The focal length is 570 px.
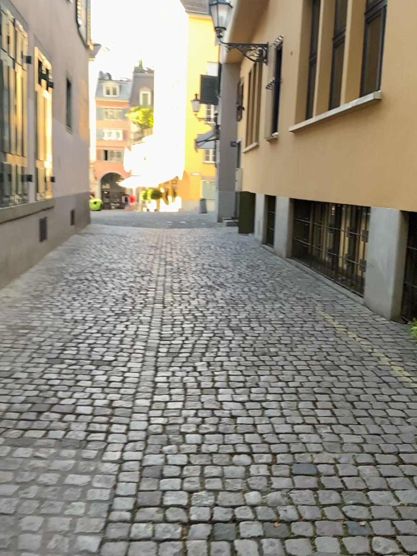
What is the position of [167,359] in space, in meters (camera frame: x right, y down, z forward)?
(-0.29, 0.58, 4.04)

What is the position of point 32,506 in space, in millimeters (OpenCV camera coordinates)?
(-678, 877, 2204)

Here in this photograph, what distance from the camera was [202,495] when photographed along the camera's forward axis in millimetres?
2321

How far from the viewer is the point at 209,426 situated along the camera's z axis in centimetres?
298

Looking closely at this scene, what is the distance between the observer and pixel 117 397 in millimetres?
3347

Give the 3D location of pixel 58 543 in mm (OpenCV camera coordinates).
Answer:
(-522, 924, 1999)

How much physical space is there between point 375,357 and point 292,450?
1.62 m

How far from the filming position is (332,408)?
3.22 meters

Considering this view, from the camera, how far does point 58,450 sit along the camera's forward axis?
8.73 ft

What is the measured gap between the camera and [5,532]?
6.70ft

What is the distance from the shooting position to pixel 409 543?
2.02m

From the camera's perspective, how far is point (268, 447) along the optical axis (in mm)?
2742

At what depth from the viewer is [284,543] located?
6.63 ft

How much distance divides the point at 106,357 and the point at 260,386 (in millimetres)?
1172
